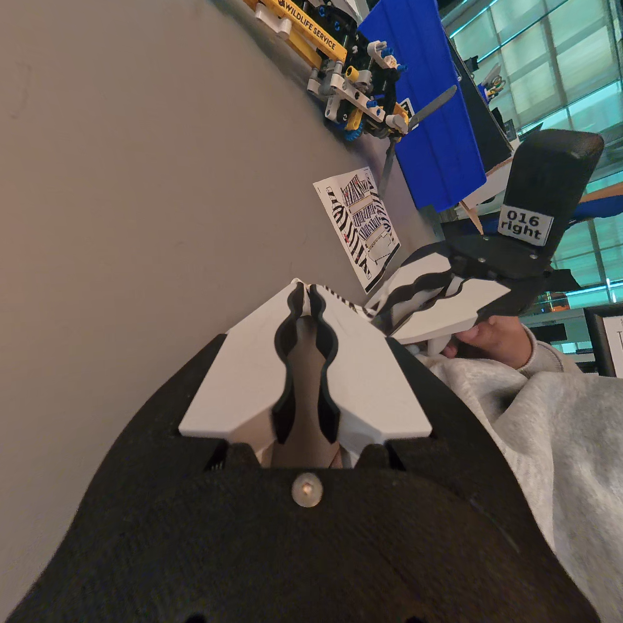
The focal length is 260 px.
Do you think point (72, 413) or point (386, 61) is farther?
point (386, 61)

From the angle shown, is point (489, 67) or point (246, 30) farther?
point (489, 67)

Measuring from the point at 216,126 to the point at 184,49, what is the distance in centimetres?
4.1

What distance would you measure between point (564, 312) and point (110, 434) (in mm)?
4745

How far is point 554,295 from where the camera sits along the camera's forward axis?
4513 mm

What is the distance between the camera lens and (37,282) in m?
0.079

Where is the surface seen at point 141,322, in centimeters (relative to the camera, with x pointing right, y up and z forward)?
(-6.3, -0.4, 9.7)

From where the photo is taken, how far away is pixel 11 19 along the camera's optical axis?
0.286 feet

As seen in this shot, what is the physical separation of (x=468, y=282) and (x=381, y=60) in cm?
19.8

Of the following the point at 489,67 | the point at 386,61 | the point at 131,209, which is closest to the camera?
the point at 131,209

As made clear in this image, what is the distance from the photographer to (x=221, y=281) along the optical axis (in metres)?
0.127

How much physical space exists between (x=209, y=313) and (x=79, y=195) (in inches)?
2.39

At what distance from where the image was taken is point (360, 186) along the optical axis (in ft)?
0.940

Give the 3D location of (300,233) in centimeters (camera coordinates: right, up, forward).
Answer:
(-0.7, 5.5, 18.5)

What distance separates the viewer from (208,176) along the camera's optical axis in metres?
0.135

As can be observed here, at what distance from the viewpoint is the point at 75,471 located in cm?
7.6

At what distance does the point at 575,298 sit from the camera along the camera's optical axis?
481.3 centimetres

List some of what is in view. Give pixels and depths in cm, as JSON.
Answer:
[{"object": "partly built yellow-and-black Technic model", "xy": [357, 87], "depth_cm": 22.4}, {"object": "zebra-stripe sticker sheet", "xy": [357, 229], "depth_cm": 24.9}, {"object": "blue bin", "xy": [434, 128], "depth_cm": 38.0}]
